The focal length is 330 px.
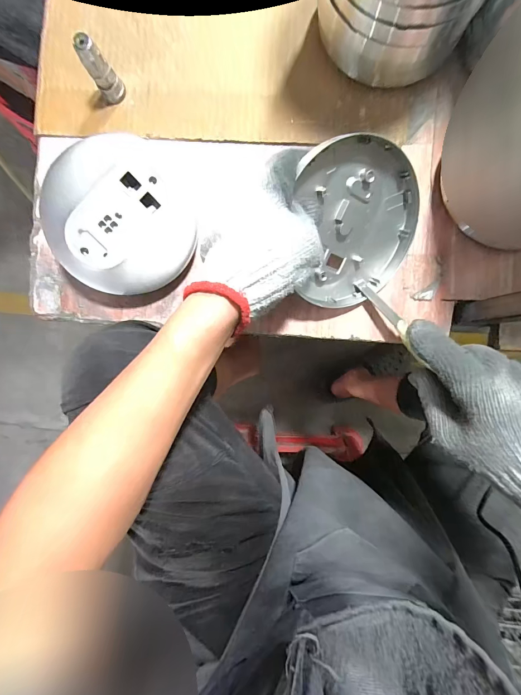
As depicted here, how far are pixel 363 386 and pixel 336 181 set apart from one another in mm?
685

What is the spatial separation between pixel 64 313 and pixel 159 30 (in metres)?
0.302

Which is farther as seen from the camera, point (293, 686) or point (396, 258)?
point (396, 258)

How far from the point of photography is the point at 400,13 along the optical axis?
269 mm

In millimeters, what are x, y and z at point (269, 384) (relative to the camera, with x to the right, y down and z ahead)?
(29, 115, 1029)

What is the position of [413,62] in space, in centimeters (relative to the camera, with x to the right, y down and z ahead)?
(14.3, -26.7, 30.7)

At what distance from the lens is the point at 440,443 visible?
26.1 centimetres

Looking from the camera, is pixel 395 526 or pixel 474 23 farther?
pixel 395 526

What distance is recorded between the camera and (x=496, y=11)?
0.915 feet

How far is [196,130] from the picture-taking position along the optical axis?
333mm

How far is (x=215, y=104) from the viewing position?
1.093 ft

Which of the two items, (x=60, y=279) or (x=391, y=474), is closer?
(x=60, y=279)

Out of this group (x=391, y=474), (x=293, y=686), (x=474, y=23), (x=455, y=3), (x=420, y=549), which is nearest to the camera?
(x=293, y=686)

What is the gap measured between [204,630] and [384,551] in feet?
0.704

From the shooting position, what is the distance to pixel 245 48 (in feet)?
1.071

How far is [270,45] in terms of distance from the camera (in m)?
0.326

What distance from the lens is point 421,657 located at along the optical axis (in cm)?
19.6

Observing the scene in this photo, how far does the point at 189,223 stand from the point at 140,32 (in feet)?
0.705

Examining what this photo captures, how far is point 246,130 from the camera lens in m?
0.330

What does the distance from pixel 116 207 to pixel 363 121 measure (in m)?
0.250

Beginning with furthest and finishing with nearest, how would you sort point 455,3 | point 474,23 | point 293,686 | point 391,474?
point 391,474, point 474,23, point 455,3, point 293,686

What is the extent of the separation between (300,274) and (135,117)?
258mm

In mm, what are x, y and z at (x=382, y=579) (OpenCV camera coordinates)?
(133, 253, 357)
